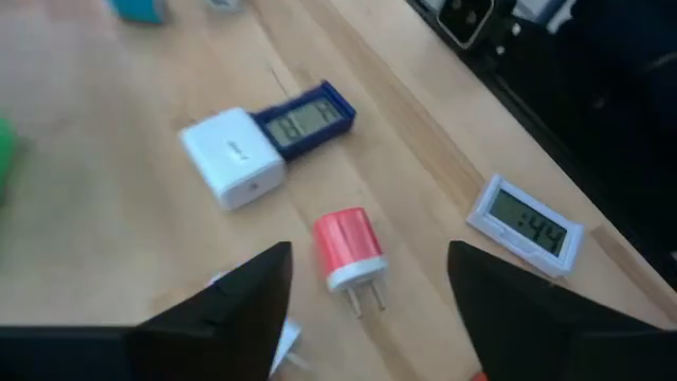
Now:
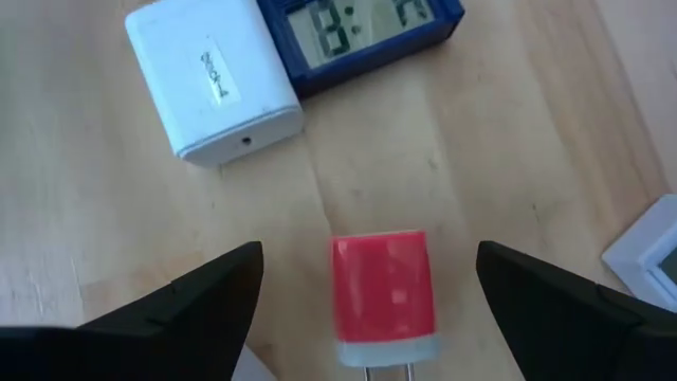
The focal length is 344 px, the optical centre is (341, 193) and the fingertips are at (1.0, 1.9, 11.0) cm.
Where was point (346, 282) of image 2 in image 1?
[328, 233]
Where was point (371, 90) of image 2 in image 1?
[318, 160]
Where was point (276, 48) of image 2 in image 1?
[266, 135]
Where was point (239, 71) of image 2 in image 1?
[250, 147]
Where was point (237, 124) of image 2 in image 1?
[254, 171]
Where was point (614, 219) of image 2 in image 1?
[466, 202]
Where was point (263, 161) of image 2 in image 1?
[263, 204]
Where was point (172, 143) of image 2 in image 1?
[218, 186]
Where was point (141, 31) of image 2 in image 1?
[192, 135]
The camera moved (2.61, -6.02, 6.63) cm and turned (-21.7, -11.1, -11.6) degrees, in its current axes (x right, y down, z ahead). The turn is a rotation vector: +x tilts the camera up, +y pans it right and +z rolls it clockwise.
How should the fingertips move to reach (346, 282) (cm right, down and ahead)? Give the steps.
Match in image 1: (328, 233)
Lens distortion: small
With the camera's turn undone = (328, 233) rotated by (21.7, 11.1, 11.6) degrees = (402, 104)
Shift in y = 104 - 282 = -178 px
Pixels from centre = 104 - 193 = -89 px
Depth = (focal length · move down - pixels from centre · move ahead) / shift = (344 · (-6.02) - (-89) · 6.63) / (-178) = (-2070.88 - (-590.07)) / (-178) = -1480.81 / (-178) = 8.3 cm
Right of the camera = (x - centre x) · depth / focal length = (346 - 341) · 8.3 / 344 = 0.1 cm
Down from the camera = (y - centre y) · depth / focal length = (282 - 193) · 8.3 / 344 = 2.1 cm
Offset = (right, down, depth) - fingertips = (0.1, 2.1, 8.3) - (1.0, 1.9, 11.0) = (-0.9, 0.2, -2.7) cm
Between the fingers? maybe
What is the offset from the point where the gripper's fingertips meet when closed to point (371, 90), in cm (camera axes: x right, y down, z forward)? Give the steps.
Match in image 1: (318, 160)
Lens distortion: small
With the camera's turn undone = (318, 160) rotated by (21.7, 11.1, 11.6) degrees = (409, 19)
Shift in y = 19 - 90 = -71 px
Pixels from centre = 19 - 193 = -174 px
Depth = (focal length · move down - pixels from centre · move ahead) / shift = (344 · (-6.02) - (-174) · 6.63) / (-71) = (-2070.88 - (-1153.62)) / (-71) = -917.26 / (-71) = 12.9 cm
Right of the camera = (x - centre x) · depth / focal length = (371 - 341) · 12.9 / 344 = 1.1 cm
Down from the camera = (y - centre y) · depth / focal length = (90 - 193) · 12.9 / 344 = -3.9 cm
Offset = (right, down, depth) - fingertips = (1.1, -3.9, 12.9) - (1.0, 1.9, 11.0) = (0.1, -5.8, 1.9) cm
Between the fingers? no
